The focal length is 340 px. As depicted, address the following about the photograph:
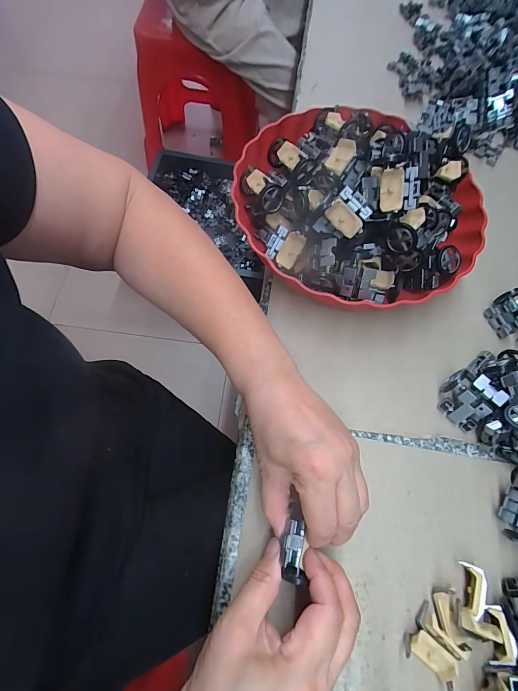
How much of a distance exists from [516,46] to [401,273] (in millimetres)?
393

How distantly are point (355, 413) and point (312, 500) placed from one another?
11.7cm

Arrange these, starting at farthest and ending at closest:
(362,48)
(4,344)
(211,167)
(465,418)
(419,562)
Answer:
(211,167)
(362,48)
(465,418)
(419,562)
(4,344)

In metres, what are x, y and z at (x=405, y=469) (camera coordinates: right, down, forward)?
(0.126, 0.107, 0.292)

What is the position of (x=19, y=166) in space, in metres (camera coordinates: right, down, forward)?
(-0.129, -0.096, 0.183)

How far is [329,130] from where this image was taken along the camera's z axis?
0.352m

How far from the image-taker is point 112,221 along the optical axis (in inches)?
10.29

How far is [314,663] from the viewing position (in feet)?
0.599

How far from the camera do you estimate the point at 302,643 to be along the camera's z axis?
7.42 inches

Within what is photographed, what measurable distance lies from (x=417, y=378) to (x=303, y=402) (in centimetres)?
14.4

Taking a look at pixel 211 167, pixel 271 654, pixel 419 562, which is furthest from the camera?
pixel 211 167

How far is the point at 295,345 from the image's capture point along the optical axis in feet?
1.085

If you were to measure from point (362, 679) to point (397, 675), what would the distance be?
2.7 cm

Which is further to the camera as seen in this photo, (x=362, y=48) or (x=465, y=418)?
(x=362, y=48)

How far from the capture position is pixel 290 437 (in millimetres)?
218

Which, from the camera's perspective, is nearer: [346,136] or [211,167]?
[346,136]

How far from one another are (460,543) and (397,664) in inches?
3.87

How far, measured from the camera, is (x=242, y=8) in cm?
90.7

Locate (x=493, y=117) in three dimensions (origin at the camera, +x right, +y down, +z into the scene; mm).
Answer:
(313, -303, 452)

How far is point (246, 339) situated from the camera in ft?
0.826

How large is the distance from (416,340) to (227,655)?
0.285 m

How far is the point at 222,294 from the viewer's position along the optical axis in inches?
10.19
